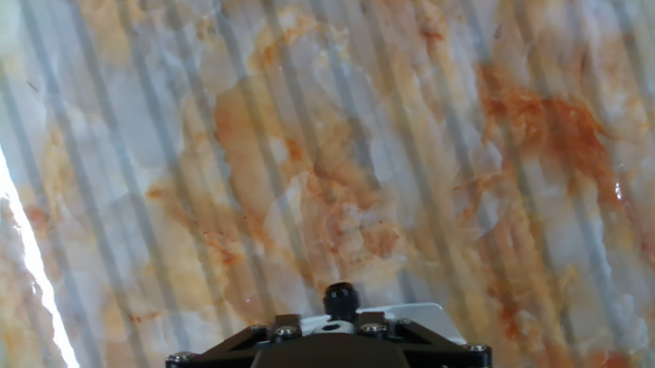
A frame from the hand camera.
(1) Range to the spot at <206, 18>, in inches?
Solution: Its depth is about 16.8 inches.
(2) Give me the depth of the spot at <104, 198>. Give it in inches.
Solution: Close to 17.0 inches.
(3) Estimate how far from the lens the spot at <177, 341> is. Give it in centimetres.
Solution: Around 43.2 centimetres.
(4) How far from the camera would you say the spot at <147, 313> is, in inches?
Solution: Roughly 17.1 inches from the viewpoint.
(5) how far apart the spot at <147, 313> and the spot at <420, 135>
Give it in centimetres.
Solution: Roughly 28.6 centimetres in a straight line.
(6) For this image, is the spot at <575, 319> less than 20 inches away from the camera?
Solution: yes
